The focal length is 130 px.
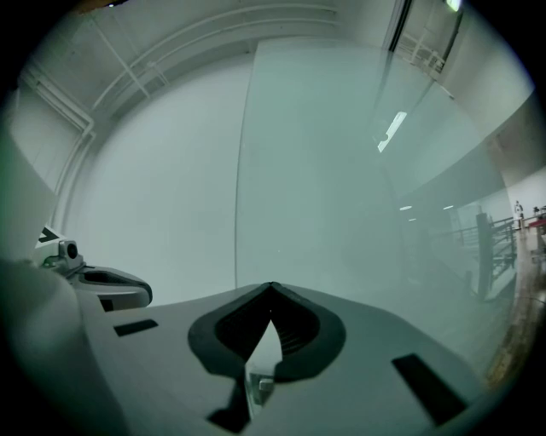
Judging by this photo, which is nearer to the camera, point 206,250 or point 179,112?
point 206,250

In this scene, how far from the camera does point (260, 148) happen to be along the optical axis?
46.0 cm

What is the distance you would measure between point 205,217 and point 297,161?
1.230ft

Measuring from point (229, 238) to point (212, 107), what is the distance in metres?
0.744

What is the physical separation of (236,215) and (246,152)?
0.830ft

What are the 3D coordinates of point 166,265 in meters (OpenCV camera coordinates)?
(-0.379, 0.167, 0.373)

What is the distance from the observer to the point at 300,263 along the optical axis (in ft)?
1.157

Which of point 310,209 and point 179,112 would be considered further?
point 179,112

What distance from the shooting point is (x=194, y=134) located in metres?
0.502

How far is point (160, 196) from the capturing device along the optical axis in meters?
0.421

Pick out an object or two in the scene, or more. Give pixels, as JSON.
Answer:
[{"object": "door", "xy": [341, 188]}]

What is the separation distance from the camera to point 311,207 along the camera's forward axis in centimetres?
38.3

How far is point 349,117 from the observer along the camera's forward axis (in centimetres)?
47.1

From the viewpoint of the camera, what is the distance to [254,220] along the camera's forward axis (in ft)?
1.318

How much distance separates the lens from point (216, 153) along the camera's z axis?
1.561ft

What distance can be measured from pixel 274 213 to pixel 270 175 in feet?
0.441

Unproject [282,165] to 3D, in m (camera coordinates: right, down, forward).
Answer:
(0.037, -0.187, 0.429)
